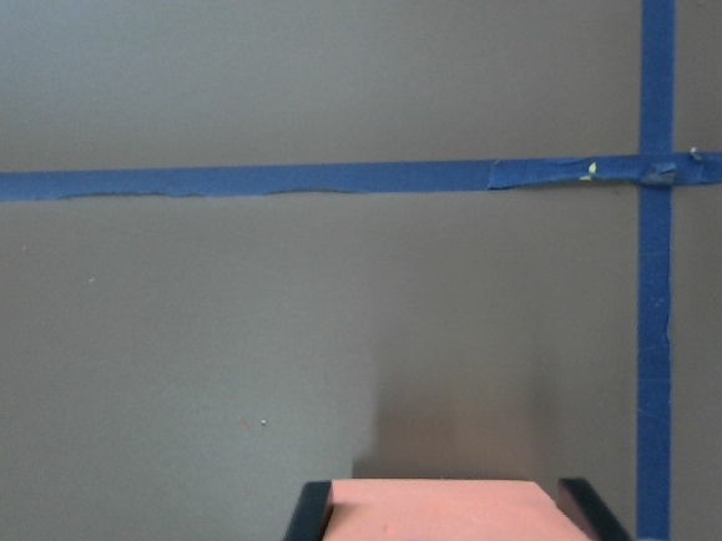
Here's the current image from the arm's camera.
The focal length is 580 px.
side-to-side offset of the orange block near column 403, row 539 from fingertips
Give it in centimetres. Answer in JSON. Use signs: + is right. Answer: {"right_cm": -1.1}
